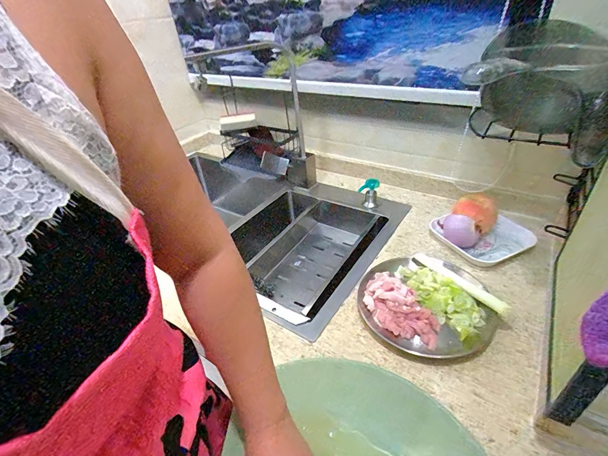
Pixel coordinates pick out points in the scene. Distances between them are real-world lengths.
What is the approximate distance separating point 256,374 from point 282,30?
793mm

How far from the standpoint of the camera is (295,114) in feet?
2.897

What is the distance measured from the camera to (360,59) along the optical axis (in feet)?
2.341

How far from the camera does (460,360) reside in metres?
0.421

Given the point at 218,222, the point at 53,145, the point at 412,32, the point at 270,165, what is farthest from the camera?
the point at 270,165

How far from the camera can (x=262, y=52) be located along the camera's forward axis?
849 millimetres

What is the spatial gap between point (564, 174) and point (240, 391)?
2.099ft

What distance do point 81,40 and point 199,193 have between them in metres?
0.148

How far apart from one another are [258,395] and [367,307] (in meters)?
0.228

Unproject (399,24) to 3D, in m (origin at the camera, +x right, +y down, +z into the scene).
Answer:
(0.185, -0.394, 0.617)

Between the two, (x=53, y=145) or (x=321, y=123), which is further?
(x=321, y=123)

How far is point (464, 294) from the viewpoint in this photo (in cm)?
48.0

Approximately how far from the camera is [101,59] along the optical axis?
197 millimetres

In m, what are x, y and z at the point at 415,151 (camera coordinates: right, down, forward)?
(0.265, -0.181, 0.754)

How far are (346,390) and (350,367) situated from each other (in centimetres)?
3.0

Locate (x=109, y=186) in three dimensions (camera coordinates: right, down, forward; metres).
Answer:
(-0.107, -0.023, 0.175)

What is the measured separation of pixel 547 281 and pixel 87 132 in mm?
619

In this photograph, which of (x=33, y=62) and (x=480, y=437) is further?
(x=480, y=437)

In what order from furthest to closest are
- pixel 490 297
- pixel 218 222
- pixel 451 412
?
1. pixel 490 297
2. pixel 451 412
3. pixel 218 222

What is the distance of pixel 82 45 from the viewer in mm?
187

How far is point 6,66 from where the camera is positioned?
0.147 meters

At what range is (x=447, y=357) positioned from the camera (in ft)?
1.381

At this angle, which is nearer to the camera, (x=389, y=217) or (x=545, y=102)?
(x=545, y=102)
